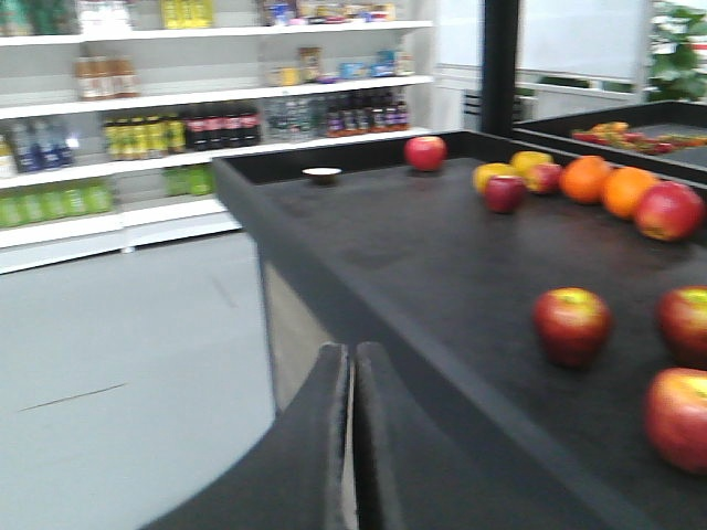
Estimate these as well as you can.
A string stretched from the spot at pixel (466, 205) to the spot at pixel (44, 197) would measure 237 cm.
Of the spot at pixel (72, 340) and the spot at pixel (308, 456), the more remote from the camera is the spot at pixel (72, 340).
Checking the spot at pixel (44, 197) against the spot at pixel (287, 265), the farther from the camera turns out to be the spot at pixel (44, 197).
From the lens, the spot at pixel (151, 470) is about 141 cm away.
